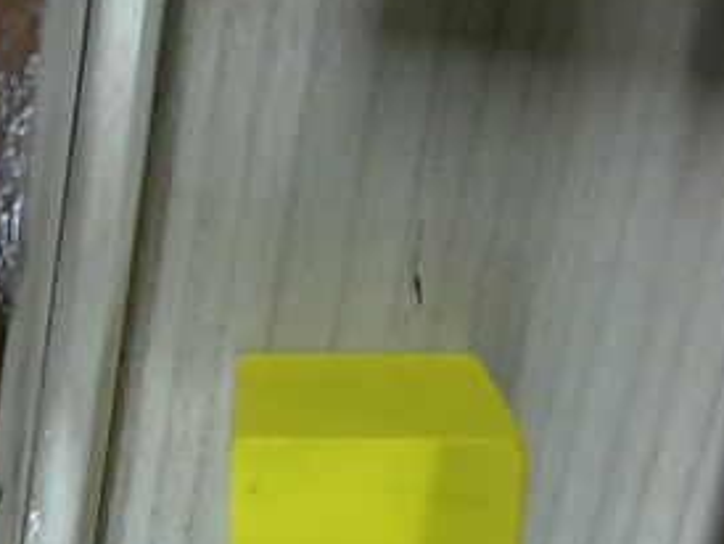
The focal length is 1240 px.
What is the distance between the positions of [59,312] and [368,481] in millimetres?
59

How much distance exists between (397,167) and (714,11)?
66mm

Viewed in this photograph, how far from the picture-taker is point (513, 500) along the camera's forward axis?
0.681ft

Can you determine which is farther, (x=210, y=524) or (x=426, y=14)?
(x=210, y=524)

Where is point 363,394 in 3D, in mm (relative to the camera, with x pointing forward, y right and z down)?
(225, 0, 22)

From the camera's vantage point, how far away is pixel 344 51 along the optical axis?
23.3cm

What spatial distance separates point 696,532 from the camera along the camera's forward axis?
0.265m

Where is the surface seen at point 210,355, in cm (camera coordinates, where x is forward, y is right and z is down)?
(24.6, -3.0, 1.7)

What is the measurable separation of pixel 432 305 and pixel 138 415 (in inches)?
2.48

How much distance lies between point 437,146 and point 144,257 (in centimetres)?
6.1

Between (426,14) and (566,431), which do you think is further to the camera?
(566,431)

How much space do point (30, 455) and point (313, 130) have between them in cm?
8.0

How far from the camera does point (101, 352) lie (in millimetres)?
214

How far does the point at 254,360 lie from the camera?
24.3cm

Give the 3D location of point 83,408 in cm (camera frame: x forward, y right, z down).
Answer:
(21.1, -4.8, 2.4)

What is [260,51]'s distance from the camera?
23.2 centimetres

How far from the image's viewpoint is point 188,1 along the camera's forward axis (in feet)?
0.749

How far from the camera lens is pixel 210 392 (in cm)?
24.7

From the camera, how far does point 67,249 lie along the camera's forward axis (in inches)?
7.98

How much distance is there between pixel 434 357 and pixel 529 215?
3.4 cm
